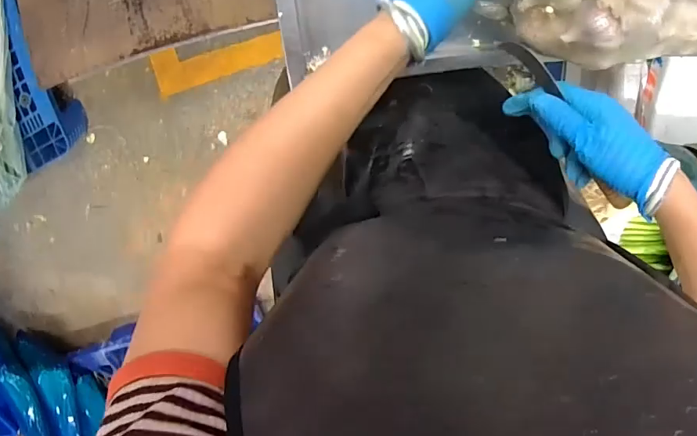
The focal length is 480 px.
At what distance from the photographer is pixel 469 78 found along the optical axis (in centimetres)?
58.3

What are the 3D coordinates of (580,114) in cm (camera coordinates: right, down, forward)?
(18.1, -8.5, 34.6)

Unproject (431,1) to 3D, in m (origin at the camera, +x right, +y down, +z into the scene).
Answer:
(0.053, -0.161, 0.330)

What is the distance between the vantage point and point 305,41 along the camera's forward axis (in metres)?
0.47

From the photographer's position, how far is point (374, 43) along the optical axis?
319mm

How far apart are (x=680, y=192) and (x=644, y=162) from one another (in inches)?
1.47

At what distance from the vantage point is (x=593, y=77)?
2.586ft

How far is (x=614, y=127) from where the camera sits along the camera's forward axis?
32.7 cm

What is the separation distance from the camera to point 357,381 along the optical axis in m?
0.19

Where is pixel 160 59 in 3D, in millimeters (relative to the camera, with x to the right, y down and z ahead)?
(-540, -423, 1208)

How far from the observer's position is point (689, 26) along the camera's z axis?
30.5 centimetres

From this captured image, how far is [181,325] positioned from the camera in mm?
252

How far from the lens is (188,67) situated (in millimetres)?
1247
